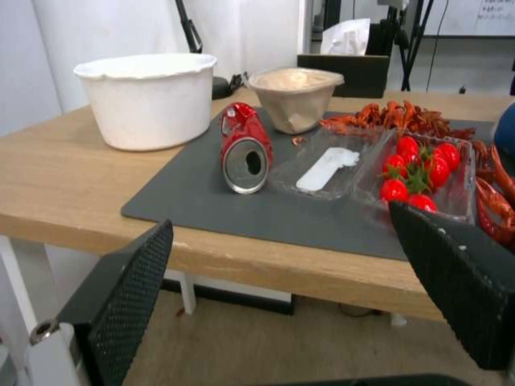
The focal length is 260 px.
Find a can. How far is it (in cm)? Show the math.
Position in the image: (247, 156)
Edge pixels: (221, 148), (271, 148)
Size in the image = 271 − 221 = 50 px
Actual size ≈ 5.9 cm
Depth = focal length × actual size / size in the image = 260 × 5.9 / 50 = 30.7 cm
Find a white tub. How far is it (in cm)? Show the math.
Position in the image: (151, 99)
Edge pixels: (92, 106), (210, 98)
Size in the image = √((210 − 92)² + (106 − 98)²) = 118 px
Actual size ≈ 18.4 cm
Depth = focal length × actual size / size in the image = 260 × 18.4 / 118 = 40.5 cm
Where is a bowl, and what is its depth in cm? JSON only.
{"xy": [294, 95], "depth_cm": 40.8}
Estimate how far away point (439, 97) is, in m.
0.69
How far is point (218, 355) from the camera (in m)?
1.03
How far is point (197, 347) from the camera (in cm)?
105.5
